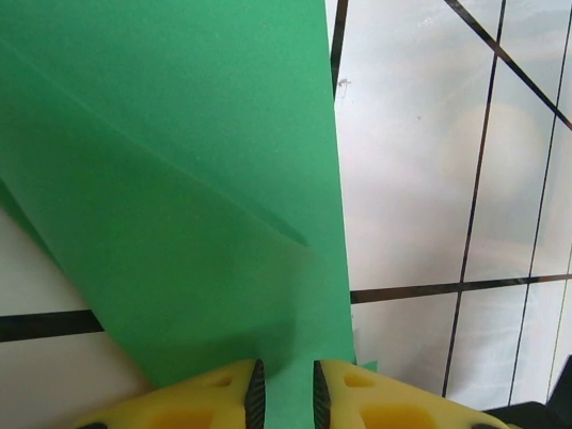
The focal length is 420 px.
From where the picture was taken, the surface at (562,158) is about 27.1 centimetres away.
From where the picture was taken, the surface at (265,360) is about 9.5 centimetres away.
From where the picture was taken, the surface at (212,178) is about 8.1 centimetres away.
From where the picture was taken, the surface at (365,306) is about 12.8 centimetres away.
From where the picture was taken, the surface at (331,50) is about 10.4 centimetres away.
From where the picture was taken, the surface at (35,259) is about 6.3 centimetres away.
